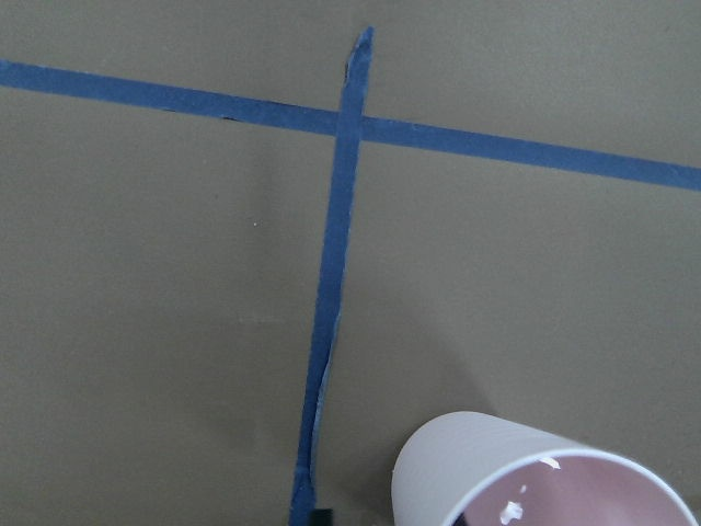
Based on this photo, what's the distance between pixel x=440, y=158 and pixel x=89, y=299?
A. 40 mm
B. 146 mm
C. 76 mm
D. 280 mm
B.
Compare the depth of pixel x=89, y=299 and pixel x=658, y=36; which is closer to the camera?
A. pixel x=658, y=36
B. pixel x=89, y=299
B.
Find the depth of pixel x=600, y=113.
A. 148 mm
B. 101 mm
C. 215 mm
C.
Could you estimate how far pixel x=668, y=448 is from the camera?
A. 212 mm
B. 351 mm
A.
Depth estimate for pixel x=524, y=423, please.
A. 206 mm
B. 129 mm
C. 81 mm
A.
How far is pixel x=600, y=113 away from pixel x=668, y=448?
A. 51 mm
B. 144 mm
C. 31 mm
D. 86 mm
B.
